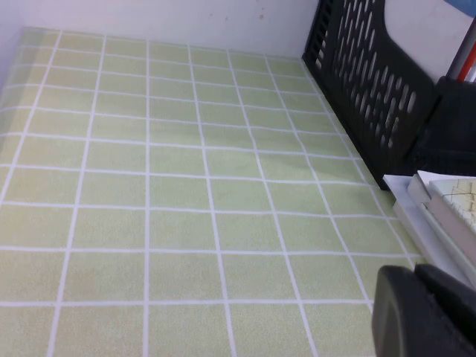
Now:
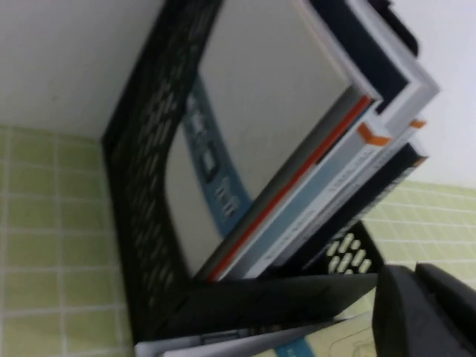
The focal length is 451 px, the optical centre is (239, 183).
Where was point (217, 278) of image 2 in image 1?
[468, 80]
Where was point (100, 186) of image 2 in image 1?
[310, 85]
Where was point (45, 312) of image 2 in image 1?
[290, 159]
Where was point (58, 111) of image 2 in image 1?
[266, 28]
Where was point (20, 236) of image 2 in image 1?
[255, 112]
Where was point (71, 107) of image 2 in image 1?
[277, 21]
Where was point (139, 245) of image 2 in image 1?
[364, 105]
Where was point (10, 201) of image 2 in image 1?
[241, 91]
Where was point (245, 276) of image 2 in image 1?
out of view
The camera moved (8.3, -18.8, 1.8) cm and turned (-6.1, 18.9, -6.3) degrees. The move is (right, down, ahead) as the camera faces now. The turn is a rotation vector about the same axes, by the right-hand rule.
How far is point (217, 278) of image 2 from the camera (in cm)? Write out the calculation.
In image 1: (468, 80)
Lens distortion: small
With the camera's turn undone = (468, 80) rotated by (6.1, -18.9, 6.3) degrees = (317, 58)
Shift in y = 58 − 278 = -220 px
Pixels from centre = 58 − 183 = -125 px
Depth = (focal length × move down − pixels from centre × move ahead) / shift = (451 × (-18.8) − (-125) × 1.8) / (-220) = (-8478.8 − (-225)) / (-220) = -8253.8 / (-220) = 37.5 cm
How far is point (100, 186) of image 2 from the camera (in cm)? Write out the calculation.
In image 1: (310, 85)
Lens distortion: small
With the camera's turn undone = (310, 85) rotated by (6.1, -18.9, 6.3) degrees = (173, 34)
Shift in y = 34 − 186 = -152 px
Pixels from centre = 34 − 183 = -149 px
Depth = (focal length × move down − pixels from centre × move ahead) / shift = (451 × (-18.8) − (-149) × 1.8) / (-152) = (-8478.8 − (-268.2)) / (-152) = -8210.6 / (-152) = 54.0 cm
